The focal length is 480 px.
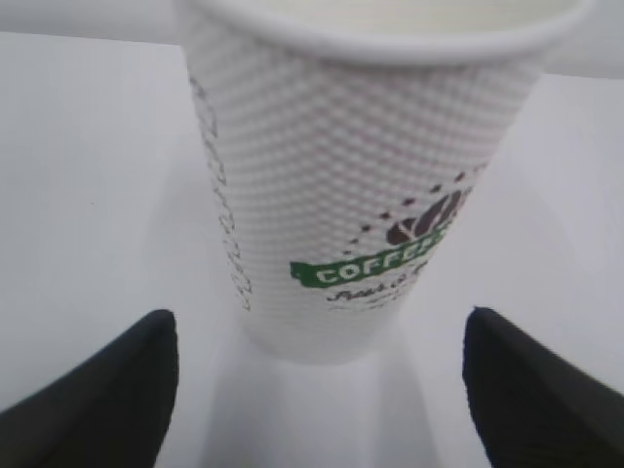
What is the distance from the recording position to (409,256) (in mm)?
105

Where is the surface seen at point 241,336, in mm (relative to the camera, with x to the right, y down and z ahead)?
(-23, 39, 159)

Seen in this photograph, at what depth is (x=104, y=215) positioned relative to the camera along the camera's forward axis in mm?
192

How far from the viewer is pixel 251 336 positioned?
160mm

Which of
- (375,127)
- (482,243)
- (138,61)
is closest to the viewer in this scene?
(375,127)

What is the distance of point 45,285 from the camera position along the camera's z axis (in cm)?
16.7

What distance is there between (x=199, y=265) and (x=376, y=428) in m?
0.08

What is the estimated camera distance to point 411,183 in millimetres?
83

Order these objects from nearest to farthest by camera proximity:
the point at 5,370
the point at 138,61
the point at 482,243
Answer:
1. the point at 5,370
2. the point at 482,243
3. the point at 138,61

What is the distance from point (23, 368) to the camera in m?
0.14

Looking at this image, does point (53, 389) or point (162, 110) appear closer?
point (53, 389)

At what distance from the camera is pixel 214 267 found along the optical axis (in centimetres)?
17.9

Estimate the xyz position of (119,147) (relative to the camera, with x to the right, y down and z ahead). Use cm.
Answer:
(-8.9, -3.3, 22.3)

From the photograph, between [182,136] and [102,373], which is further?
[182,136]

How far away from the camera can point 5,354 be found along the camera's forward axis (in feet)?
0.48

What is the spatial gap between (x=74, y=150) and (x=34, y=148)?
0.02 metres

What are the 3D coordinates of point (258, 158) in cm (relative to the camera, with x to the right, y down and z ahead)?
(-1.0, -1.1, 8.7)

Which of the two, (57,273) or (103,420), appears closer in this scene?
(103,420)

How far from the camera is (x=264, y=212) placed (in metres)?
0.10

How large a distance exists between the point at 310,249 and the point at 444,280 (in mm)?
99

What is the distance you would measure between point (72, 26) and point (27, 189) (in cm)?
17.4

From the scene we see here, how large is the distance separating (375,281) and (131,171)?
144 mm

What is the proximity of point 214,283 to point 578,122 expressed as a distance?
0.749ft
